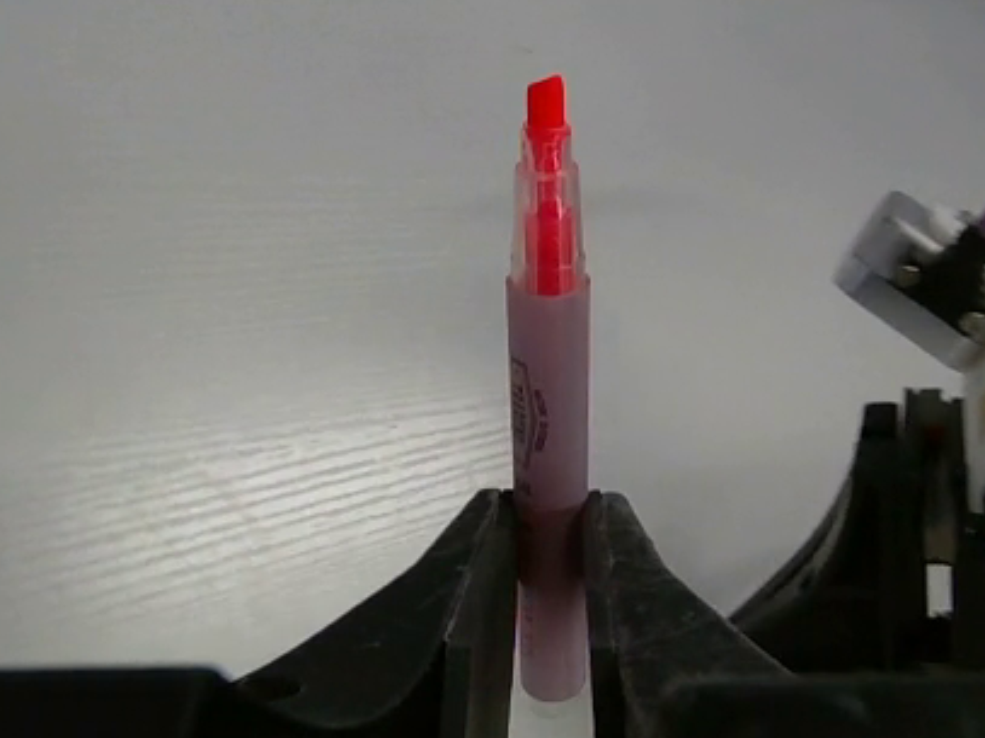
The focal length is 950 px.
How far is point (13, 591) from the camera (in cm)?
24.8
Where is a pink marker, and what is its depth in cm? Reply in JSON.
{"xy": [545, 289], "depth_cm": 12.4}
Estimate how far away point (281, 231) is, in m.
0.335
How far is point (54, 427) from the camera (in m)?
0.270
